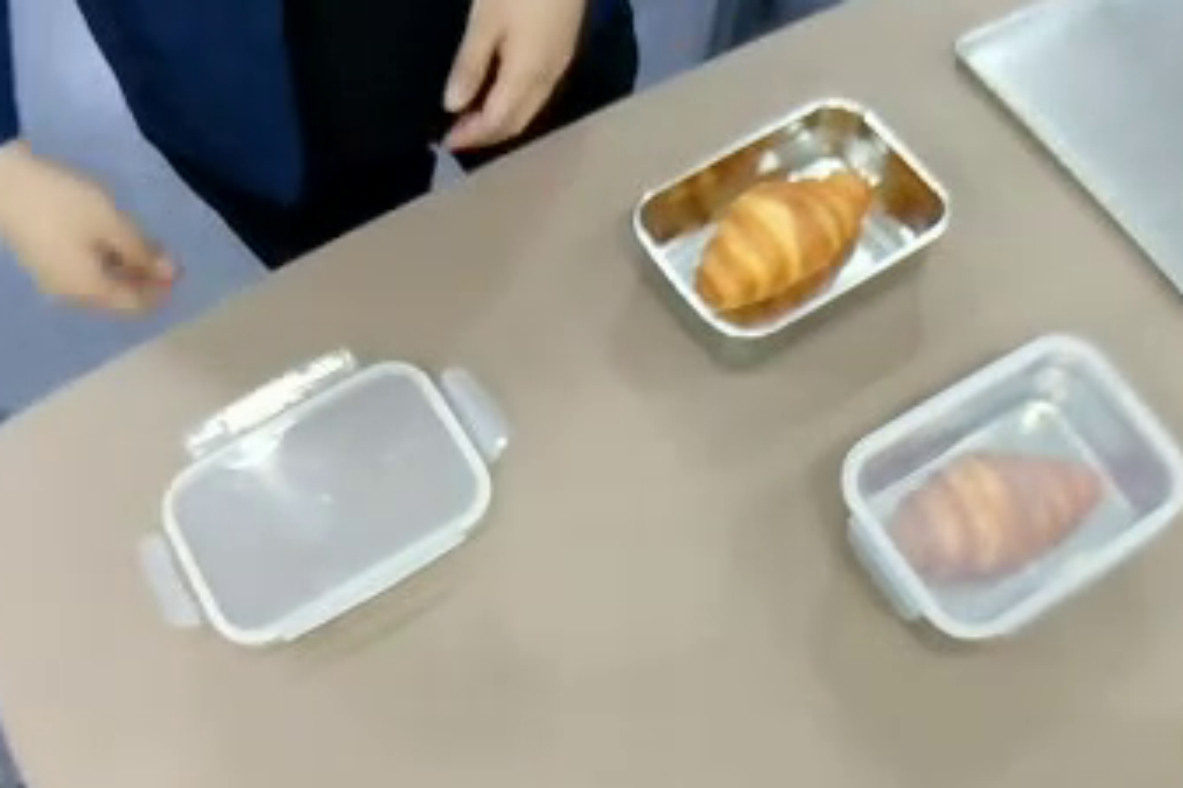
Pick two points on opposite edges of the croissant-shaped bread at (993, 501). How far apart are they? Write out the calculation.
Physical span ≈ 7.5 cm
Edge pixels: (971, 452), (1021, 563)
Span in pixels = √((1021 − 971)² + (563 − 452)²) = 122 px
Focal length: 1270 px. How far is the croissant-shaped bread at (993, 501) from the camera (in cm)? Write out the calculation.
Depth = focal length × physical span ÷ span in pixels = 1270 × 7.5 ÷ 122 = 78.1 cm
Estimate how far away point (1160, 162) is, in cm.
85.8
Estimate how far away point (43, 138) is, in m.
2.02
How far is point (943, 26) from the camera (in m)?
0.91
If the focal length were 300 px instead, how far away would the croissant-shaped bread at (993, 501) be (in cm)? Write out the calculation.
Depth = focal length × physical span ÷ span in pixels = 300 × 7.5 ÷ 122 = 18.4 cm
